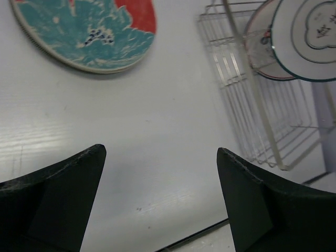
Operator: Exercise: find the lateral displacement from the fingertips to the red plates at (89, 31). (Unit: centimeters)
Robot: Left: 12.0 centimetres.
Operator: remaining TCP advance to the red plates at (89, 31), in centimeters?
Robot: About 24.0 centimetres.
